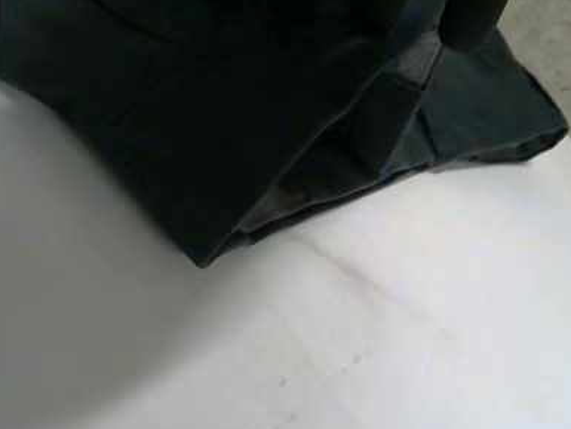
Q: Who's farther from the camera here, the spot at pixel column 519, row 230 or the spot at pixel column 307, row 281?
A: the spot at pixel column 519, row 230
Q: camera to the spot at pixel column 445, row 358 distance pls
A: approx. 24.9 centimetres
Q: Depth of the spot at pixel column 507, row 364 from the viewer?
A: approx. 27.3 centimetres
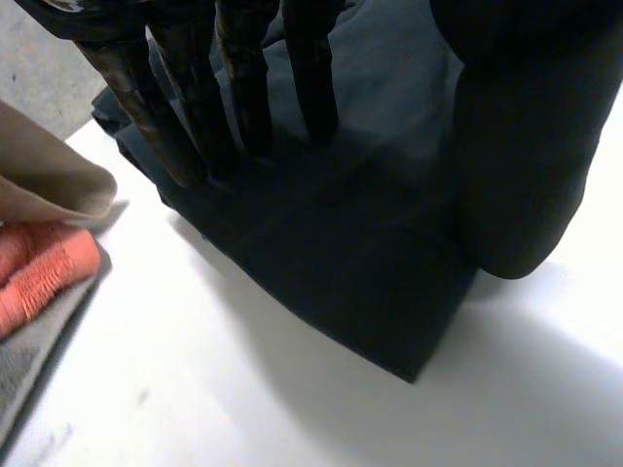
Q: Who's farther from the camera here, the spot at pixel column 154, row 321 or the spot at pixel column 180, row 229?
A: the spot at pixel column 180, row 229
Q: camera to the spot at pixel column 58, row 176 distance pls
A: approx. 26.0 centimetres
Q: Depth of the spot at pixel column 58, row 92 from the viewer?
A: approx. 57.2 centimetres
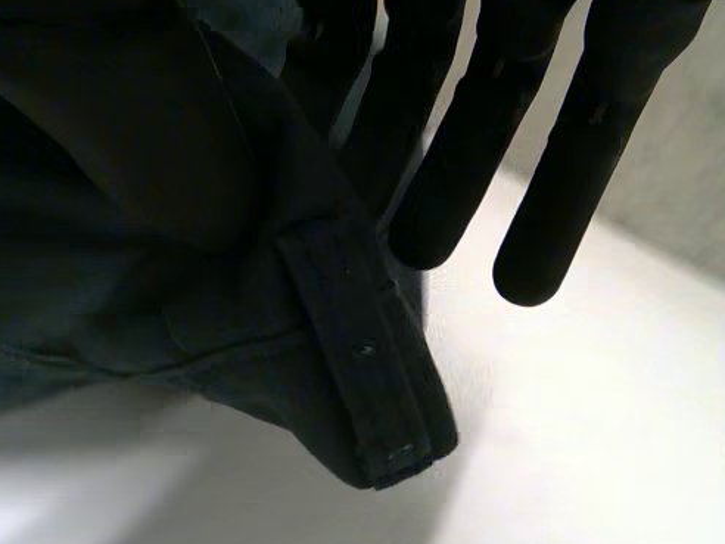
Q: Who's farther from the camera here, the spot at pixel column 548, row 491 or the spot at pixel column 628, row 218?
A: the spot at pixel column 628, row 218
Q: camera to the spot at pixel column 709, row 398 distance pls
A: approx. 37.8 centimetres
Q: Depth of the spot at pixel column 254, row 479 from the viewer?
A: approx. 21.6 centimetres
